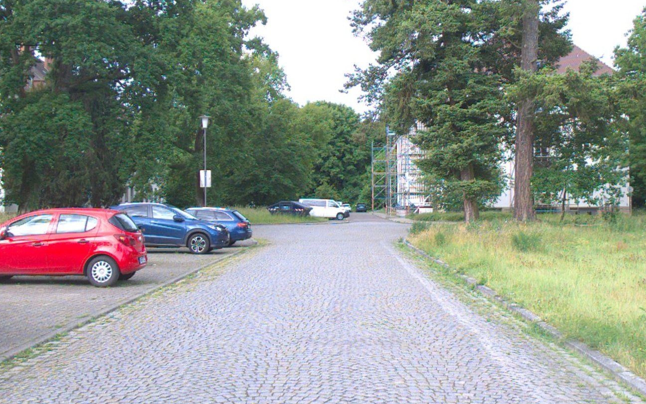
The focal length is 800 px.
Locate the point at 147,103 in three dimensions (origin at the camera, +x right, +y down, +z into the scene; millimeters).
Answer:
(-10069, -5419, 46729)

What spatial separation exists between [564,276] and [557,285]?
100 inches

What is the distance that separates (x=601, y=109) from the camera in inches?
1320

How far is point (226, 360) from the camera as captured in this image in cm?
803

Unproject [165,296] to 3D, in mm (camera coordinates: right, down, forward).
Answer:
(-2893, 1657, 14984)

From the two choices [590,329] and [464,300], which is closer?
[590,329]

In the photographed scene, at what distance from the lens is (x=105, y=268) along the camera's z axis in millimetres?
15916

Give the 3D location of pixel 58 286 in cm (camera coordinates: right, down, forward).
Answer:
(-535, 164, 1654)

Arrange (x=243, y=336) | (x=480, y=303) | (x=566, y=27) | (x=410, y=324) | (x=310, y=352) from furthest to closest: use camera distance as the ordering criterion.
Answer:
(x=566, y=27) → (x=480, y=303) → (x=410, y=324) → (x=243, y=336) → (x=310, y=352)

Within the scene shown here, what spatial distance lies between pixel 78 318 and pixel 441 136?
2746 cm

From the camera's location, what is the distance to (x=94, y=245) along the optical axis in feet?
52.3

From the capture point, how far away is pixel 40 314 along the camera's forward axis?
12392 mm

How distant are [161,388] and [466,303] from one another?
713 centimetres

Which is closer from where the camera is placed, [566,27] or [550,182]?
[550,182]

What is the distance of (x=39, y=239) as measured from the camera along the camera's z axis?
15981 mm

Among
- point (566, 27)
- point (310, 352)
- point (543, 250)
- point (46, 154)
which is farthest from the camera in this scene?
point (46, 154)

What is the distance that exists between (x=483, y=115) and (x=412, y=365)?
102 ft

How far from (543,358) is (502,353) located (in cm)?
42

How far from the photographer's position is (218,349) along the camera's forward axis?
867cm

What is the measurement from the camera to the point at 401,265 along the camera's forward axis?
841 inches

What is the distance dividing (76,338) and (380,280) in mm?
7757

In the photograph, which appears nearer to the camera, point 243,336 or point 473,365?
point 473,365

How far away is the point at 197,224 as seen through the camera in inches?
1035
